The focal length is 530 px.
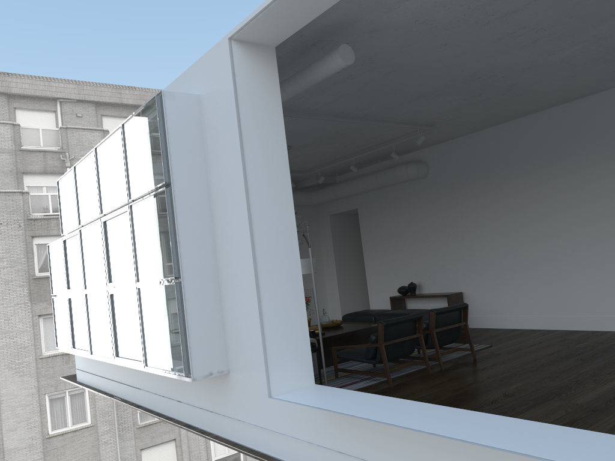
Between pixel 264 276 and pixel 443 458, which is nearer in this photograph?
pixel 443 458

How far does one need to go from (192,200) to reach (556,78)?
462 centimetres

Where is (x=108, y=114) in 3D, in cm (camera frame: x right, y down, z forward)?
(-578, -337, 1546)

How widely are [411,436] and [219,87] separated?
9.68 feet

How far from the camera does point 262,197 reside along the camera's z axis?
11.2ft

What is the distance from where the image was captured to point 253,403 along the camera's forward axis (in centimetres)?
413

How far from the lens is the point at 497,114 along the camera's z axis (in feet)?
25.5

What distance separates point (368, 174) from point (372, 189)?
0.53m

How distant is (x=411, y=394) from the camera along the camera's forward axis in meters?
5.22

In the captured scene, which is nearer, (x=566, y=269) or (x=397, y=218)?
(x=566, y=269)

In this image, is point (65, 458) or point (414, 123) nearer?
point (414, 123)

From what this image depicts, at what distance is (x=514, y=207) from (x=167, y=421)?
19.5 feet

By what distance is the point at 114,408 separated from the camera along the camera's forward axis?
1455 centimetres

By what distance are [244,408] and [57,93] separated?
13.3m

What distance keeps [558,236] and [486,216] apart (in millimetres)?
1221

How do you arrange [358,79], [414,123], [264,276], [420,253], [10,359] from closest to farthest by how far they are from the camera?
[264,276] < [358,79] < [414,123] < [420,253] < [10,359]

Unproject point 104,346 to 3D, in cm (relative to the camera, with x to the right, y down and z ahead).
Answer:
(-855, 490, 2246)

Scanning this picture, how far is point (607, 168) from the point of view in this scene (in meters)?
7.17

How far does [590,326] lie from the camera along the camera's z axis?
7446 millimetres

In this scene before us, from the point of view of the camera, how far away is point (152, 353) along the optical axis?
20.7 metres

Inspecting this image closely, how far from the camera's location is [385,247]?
414 inches

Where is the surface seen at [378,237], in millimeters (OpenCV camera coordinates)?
(1415, 138, 10679)

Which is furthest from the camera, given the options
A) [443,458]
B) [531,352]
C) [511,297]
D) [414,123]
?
[511,297]
